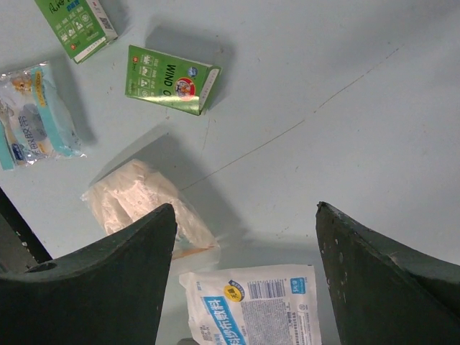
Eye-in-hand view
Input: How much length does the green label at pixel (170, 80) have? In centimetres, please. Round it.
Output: 6 centimetres
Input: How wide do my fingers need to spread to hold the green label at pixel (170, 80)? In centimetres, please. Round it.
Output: 3 centimetres
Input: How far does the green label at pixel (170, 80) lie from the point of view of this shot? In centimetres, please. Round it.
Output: 21 centimetres
